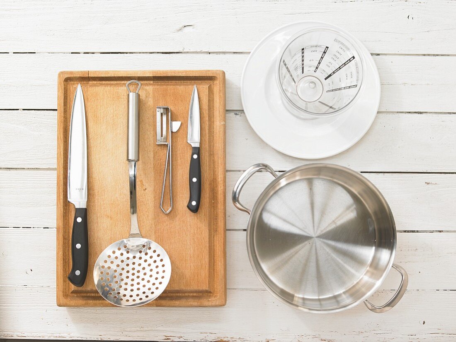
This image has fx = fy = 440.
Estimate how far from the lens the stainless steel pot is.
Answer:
Approx. 0.664 m
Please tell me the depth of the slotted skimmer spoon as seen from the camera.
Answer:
Approx. 0.669 m
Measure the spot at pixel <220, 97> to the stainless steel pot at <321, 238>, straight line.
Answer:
Approx. 0.264 m
